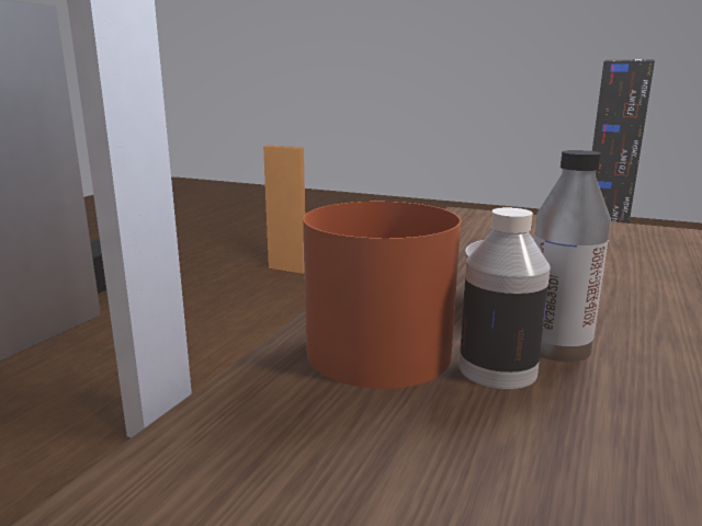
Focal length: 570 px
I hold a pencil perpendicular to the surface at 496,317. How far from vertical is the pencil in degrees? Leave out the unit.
90
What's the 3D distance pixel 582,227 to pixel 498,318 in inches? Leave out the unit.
4.1
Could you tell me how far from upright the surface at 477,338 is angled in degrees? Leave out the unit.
0
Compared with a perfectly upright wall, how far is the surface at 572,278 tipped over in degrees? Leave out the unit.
0
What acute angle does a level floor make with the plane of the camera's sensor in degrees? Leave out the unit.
72
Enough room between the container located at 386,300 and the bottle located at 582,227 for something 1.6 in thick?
Yes
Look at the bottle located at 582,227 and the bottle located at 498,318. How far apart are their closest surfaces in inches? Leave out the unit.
0.6
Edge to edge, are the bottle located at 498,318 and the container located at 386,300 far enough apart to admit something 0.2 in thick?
Yes
